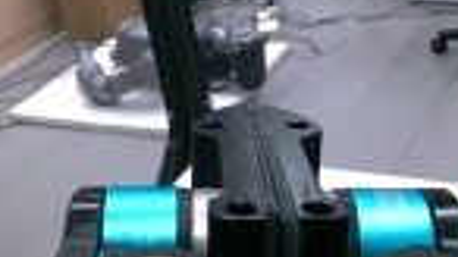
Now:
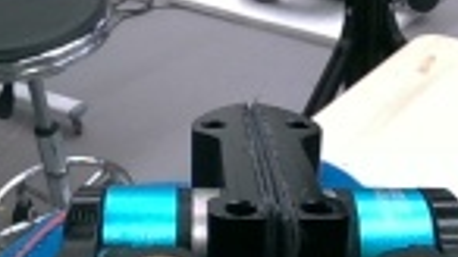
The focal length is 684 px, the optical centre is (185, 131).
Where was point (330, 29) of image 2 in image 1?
[166, 126]
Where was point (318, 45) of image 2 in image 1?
[161, 140]
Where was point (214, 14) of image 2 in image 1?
[59, 125]
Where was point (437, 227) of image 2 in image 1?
on the gripper
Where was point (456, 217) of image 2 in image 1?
on the gripper
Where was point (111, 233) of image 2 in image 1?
on the gripper
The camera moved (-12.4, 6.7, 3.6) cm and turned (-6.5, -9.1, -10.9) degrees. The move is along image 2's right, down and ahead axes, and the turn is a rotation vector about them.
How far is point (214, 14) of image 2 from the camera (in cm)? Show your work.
Match in image 1: (59, 125)
Lens distortion: small
With the camera's turn undone = (59, 125) rotated by (6.5, 9.1, 10.9) degrees = (179, 35)
Disparity in x = 179 - 214 = -35 px
Pixels from centre = 179 - 185 = -6 px
Depth = (focal length * move right - pixels from centre * move ahead) / disparity = (684 * (-12.4) - (-6) * 3.6) / (-35) = (-8481.6 - (-21.6)) / (-35) = -8460 / (-35) = 241.7 cm
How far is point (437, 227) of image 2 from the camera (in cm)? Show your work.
Match in image 1: it moves with the camera, so can't triangulate
Depth ≈ 8.7 cm
